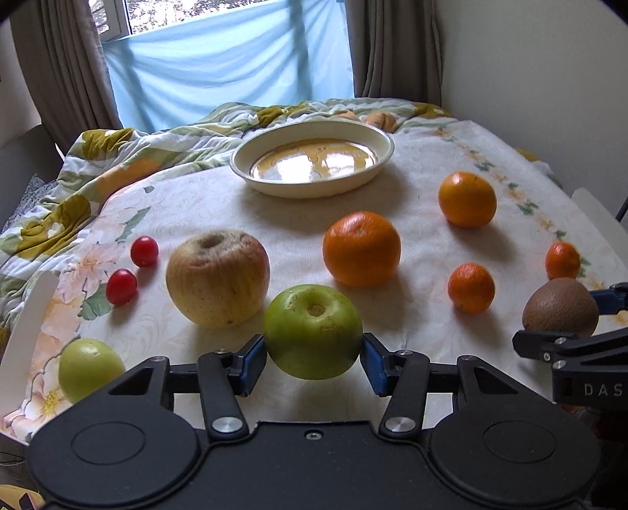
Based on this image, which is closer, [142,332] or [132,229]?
[142,332]

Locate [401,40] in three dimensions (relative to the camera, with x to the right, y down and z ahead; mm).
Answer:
(418, -1119, 1026)

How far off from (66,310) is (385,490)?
1.084ft

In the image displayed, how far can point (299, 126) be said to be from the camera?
385mm

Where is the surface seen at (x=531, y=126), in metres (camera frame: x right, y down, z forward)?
(0.716, -0.489, 0.673)

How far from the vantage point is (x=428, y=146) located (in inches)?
14.64

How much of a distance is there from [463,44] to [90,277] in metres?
1.414

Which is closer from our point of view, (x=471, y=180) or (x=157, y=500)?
(x=157, y=500)

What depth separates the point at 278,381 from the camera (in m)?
0.168

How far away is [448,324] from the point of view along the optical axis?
0.597ft

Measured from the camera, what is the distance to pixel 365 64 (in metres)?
1.145

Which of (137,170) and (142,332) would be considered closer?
(142,332)

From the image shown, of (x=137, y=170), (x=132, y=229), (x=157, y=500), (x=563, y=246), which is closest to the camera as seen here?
(x=157, y=500)

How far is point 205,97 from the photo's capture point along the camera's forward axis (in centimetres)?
124.7

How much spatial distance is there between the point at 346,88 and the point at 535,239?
148.7 cm

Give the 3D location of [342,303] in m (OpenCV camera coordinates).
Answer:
(0.013, 0.014, 0.136)

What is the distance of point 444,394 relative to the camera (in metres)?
0.146

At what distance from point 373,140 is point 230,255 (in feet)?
0.886

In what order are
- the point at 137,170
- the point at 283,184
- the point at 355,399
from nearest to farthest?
the point at 355,399 < the point at 283,184 < the point at 137,170

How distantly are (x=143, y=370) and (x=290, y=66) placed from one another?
1579 millimetres

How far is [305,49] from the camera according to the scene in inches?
45.83

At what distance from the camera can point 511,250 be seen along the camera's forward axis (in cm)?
22.1

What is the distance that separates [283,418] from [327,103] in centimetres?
124.6
